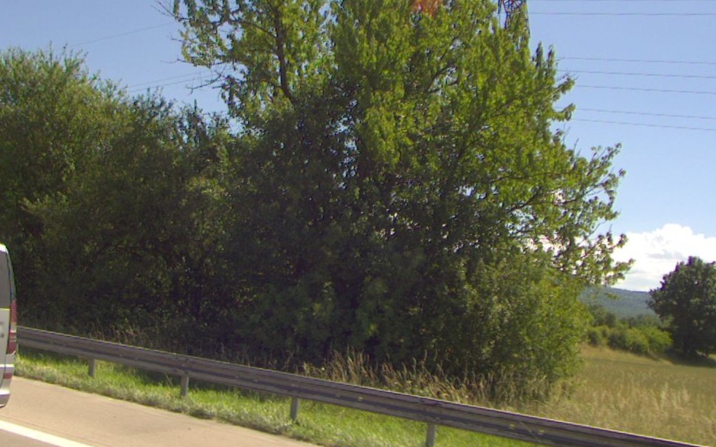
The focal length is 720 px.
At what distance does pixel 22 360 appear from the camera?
16.8 ft

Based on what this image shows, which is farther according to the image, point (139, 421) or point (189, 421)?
point (189, 421)

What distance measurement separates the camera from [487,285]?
14.8 m

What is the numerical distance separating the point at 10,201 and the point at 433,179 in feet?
38.9

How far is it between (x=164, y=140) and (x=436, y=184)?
24.0ft

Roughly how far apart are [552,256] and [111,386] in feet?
38.2

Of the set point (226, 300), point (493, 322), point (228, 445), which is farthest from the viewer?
point (226, 300)

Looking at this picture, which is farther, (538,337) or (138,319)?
(138,319)

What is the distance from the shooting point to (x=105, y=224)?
19313mm

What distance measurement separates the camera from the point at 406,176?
1643 centimetres

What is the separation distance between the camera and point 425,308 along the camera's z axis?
52.4 feet

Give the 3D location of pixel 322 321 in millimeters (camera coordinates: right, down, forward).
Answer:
(-739, 1946, 14711)

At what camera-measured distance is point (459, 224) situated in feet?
52.9

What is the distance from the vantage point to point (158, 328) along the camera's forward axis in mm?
16737

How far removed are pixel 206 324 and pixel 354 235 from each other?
5803 millimetres

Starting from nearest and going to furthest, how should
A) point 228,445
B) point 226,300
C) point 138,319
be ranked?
1. point 228,445
2. point 138,319
3. point 226,300

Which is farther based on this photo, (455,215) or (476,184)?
(476,184)

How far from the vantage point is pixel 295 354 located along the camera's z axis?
1495cm

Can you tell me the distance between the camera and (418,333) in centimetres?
1592

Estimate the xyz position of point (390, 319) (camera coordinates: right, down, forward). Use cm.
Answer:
(66, 190, 1486)

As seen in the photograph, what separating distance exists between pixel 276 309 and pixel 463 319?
4.09m

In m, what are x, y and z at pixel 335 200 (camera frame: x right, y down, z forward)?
(-0.51, -0.47, 15.90)

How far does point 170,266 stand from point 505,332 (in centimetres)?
978
